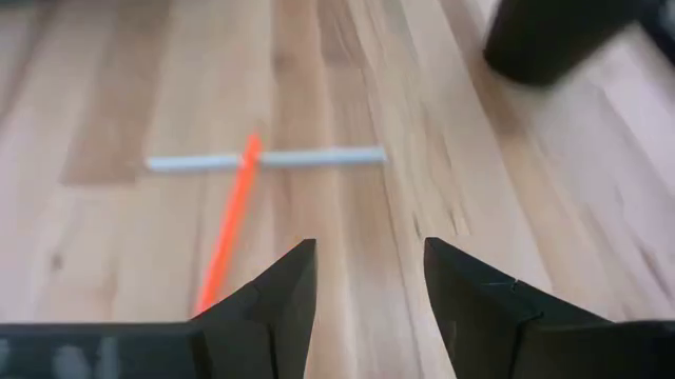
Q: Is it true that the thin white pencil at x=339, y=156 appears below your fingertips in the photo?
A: no
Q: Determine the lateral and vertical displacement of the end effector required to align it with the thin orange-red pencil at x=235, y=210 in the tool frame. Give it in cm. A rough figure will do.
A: 8 cm left and 3 cm down
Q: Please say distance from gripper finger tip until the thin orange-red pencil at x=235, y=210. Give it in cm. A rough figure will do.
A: approximately 14 cm
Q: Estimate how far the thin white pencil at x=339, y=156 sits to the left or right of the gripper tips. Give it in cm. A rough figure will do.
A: 1 cm left
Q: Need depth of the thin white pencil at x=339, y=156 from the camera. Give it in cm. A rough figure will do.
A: approximately 25 cm
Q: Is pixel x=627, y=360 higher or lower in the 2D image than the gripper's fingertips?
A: lower
